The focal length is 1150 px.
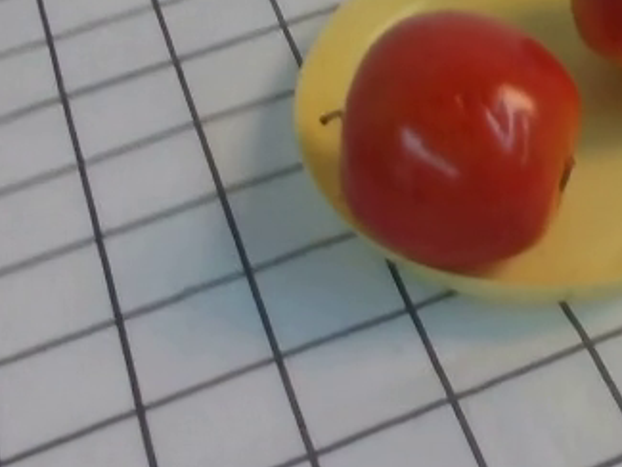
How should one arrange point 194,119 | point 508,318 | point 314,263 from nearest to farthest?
1. point 508,318
2. point 314,263
3. point 194,119

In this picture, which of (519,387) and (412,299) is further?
(412,299)

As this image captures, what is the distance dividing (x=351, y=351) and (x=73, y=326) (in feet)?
0.334

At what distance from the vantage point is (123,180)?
45.7 cm

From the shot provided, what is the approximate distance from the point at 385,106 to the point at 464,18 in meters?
0.039

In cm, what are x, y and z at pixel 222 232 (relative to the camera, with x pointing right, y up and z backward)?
(-3.2, 0.0, -43.0)

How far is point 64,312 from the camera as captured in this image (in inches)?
16.63

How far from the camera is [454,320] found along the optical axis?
1.259ft

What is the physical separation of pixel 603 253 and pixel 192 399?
0.146 m

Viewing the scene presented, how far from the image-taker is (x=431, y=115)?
0.341 meters

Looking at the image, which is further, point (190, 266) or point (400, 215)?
point (190, 266)

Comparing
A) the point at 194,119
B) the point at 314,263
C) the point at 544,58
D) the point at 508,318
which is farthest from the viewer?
the point at 194,119

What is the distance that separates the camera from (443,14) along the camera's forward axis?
1.186 feet

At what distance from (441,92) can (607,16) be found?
0.265ft

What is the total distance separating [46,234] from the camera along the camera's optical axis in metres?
0.448

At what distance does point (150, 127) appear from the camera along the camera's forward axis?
47.2 centimetres

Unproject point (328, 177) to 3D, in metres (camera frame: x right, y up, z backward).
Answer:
(0.006, 0.020, -0.414)

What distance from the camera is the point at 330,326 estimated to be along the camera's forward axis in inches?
15.51

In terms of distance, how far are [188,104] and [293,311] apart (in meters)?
0.117

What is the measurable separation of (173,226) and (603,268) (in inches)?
6.29

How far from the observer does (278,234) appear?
16.68 inches

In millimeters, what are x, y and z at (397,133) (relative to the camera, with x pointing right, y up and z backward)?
(26, 30, -347)

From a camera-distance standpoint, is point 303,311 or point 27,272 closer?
point 303,311
